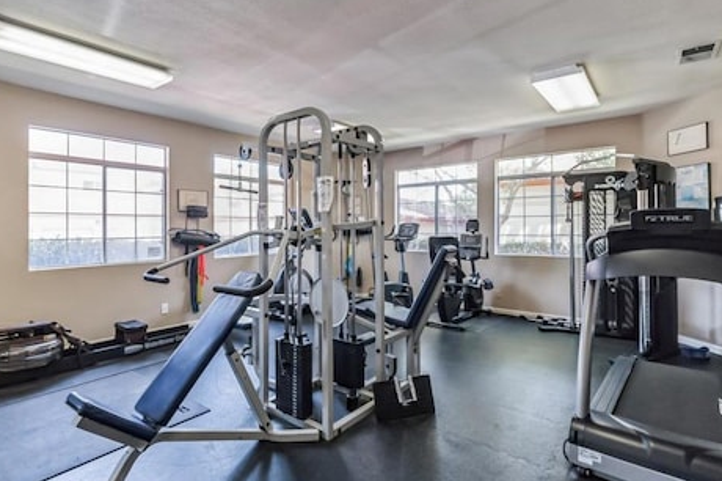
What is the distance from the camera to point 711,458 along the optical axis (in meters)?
2.05

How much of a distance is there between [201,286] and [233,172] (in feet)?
5.69

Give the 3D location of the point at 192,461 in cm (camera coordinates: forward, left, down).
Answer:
(239, 101, 130)

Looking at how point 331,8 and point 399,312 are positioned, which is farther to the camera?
point 399,312

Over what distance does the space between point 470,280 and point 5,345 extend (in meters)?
5.36

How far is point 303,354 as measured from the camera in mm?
2724

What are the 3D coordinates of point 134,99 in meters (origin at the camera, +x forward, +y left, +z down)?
(4.29, 2.47, -1.52)

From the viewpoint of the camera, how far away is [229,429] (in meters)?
2.57

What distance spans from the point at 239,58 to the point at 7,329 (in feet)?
10.3

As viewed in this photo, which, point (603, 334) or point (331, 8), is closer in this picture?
point (331, 8)

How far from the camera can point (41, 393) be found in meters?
3.25

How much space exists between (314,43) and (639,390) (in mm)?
3369

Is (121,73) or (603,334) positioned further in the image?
(603,334)

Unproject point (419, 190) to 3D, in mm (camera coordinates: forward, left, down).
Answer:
(7389, -1006, -881)

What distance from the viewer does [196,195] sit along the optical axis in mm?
5337

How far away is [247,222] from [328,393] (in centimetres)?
417

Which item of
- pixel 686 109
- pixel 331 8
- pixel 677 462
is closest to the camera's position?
pixel 677 462

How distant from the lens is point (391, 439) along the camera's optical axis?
2694 millimetres

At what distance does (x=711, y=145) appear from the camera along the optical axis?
4591mm

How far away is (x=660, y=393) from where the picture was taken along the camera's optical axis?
293 cm

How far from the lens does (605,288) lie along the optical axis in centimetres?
516

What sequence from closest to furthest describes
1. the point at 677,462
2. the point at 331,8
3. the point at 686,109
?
the point at 677,462
the point at 331,8
the point at 686,109

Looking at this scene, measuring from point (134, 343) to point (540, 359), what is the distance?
4.28 m
